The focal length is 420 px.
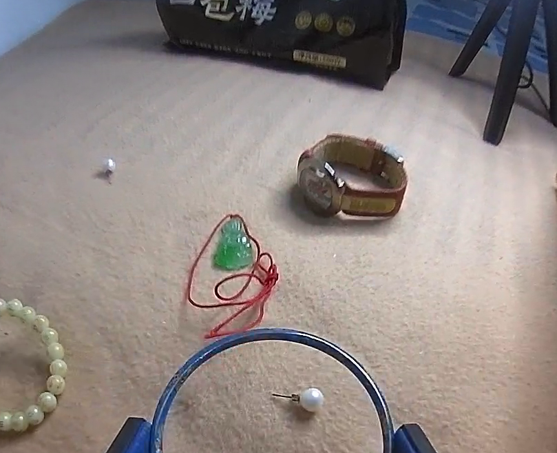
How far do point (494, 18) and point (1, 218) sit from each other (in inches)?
16.96

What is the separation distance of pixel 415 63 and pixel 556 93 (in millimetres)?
149

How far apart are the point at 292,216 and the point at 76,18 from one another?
0.544 meters

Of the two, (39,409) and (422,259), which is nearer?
(39,409)

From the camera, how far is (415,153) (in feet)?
0.895

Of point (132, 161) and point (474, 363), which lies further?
point (132, 161)

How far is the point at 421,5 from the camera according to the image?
2.299 feet

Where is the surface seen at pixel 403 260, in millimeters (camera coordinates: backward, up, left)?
(-200, -15, -60)

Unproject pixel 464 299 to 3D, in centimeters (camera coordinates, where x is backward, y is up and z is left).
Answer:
(-18.3, -3.1, -8.7)

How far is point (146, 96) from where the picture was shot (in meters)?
0.327

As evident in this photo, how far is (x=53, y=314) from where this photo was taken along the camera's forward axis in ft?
0.566

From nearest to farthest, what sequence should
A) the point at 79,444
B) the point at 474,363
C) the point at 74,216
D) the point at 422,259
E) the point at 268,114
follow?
the point at 79,444, the point at 474,363, the point at 422,259, the point at 74,216, the point at 268,114

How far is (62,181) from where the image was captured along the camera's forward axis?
246mm

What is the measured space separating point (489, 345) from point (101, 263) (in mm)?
186

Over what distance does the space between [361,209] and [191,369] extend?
0.419ft

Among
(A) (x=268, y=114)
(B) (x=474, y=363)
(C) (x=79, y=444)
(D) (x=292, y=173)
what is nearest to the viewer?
(C) (x=79, y=444)

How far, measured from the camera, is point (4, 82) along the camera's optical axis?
0.393 meters

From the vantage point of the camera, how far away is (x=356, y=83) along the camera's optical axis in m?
0.352

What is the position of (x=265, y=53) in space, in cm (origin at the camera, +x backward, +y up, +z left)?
(-36.8, 16.1, 1.1)

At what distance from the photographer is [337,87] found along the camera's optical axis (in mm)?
343

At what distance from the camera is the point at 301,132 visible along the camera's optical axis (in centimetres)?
28.4

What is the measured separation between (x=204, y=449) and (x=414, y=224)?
0.155 meters
